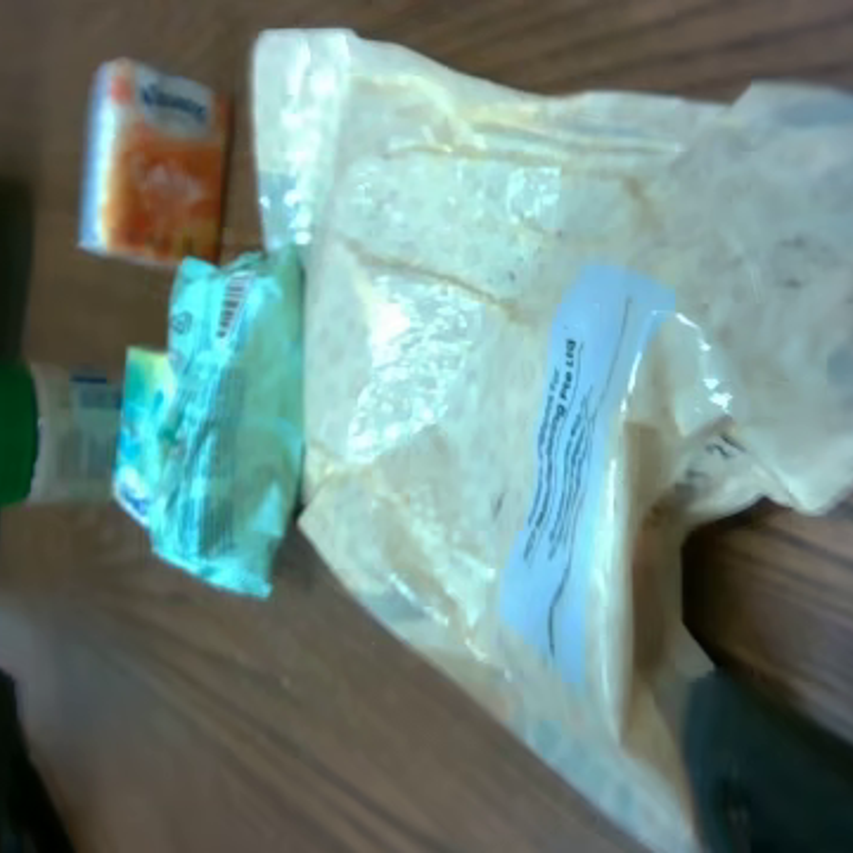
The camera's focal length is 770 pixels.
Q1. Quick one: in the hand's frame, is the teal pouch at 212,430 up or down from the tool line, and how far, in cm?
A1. 4.0 cm down

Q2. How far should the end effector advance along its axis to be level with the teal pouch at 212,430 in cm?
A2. 16.7 cm

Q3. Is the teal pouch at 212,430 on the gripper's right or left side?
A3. left

